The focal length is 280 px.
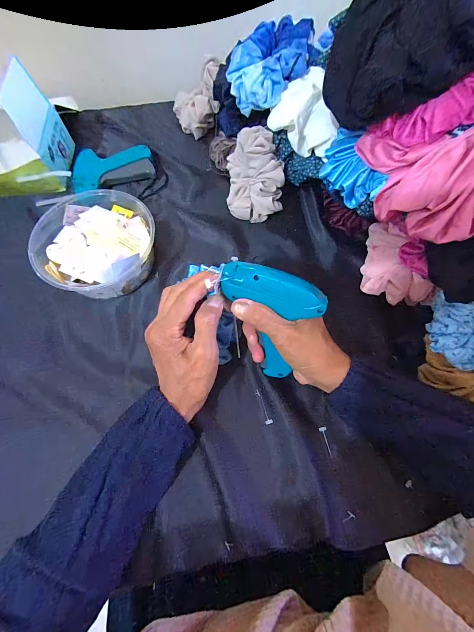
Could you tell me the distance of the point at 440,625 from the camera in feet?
0.59

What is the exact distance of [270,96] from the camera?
0.35 metres

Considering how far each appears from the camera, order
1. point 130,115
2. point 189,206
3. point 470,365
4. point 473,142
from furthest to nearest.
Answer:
point 130,115 > point 189,206 > point 470,365 > point 473,142

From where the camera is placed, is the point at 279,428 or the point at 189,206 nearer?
the point at 279,428

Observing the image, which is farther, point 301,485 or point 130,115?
point 130,115

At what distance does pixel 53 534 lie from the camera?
0.715 feet

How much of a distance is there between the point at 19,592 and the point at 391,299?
1.382 feet

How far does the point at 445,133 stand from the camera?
0.764ft

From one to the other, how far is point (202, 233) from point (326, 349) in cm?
25.3

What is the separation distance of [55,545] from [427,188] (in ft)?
1.33

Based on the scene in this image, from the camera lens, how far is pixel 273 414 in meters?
0.31

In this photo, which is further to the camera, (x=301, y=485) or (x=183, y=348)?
(x=301, y=485)

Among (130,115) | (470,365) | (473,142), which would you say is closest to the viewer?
(473,142)

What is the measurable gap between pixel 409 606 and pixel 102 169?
0.58m

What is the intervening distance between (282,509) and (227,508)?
0.05 meters

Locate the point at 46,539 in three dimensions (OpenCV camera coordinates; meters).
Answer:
(-0.146, 0.172, 0.217)

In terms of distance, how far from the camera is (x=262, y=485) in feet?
0.92

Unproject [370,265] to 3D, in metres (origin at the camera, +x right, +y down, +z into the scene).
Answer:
(0.164, -0.062, 0.346)

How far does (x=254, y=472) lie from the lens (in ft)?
0.94

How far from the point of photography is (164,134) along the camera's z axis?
0.49 meters

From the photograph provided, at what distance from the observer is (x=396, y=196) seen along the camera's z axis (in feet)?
0.79

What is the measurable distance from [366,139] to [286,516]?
0.37 meters

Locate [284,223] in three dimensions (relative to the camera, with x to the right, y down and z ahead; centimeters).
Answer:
(7.0, -13.7, 41.7)
